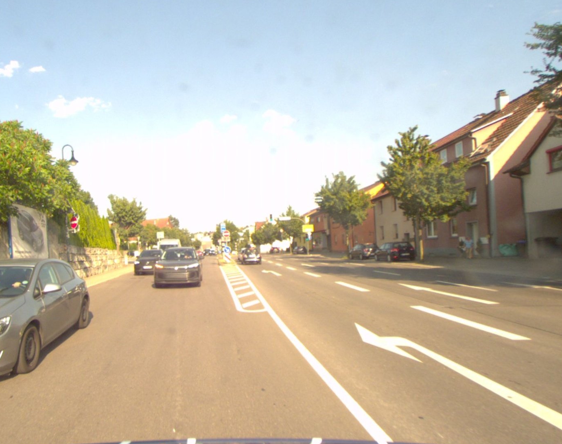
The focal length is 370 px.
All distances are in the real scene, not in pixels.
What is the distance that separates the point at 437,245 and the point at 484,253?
547 centimetres

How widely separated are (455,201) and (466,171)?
1825 mm

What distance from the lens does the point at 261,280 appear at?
1871cm

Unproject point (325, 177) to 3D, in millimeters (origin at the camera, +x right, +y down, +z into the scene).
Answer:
(3901, -4402, 40916)

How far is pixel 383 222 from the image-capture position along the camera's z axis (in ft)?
137

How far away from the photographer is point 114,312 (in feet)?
30.1

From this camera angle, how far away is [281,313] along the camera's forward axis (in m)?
9.36

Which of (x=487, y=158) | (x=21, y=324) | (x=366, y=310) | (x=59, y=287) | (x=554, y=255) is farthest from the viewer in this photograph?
(x=487, y=158)

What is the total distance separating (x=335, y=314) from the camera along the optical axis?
946 centimetres

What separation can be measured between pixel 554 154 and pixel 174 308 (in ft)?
64.1

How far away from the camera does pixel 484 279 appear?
1823cm

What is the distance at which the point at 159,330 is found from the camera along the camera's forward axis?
23.2 feet

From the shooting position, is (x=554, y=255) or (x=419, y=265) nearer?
(x=554, y=255)

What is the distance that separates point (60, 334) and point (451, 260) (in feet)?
93.4

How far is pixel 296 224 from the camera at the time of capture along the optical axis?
69087 millimetres

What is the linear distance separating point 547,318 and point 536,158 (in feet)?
50.5

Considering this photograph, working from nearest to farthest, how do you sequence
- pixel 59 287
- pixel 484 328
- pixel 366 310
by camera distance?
pixel 59 287 → pixel 484 328 → pixel 366 310

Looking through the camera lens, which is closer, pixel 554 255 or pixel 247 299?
pixel 247 299

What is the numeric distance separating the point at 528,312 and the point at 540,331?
2.18 meters

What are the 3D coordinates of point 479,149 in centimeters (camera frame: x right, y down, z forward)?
(1210, -448, 2834)

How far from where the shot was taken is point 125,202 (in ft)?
118

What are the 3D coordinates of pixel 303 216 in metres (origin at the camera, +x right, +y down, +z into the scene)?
(3.60, -1.02, 81.09)

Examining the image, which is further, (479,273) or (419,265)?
(419,265)
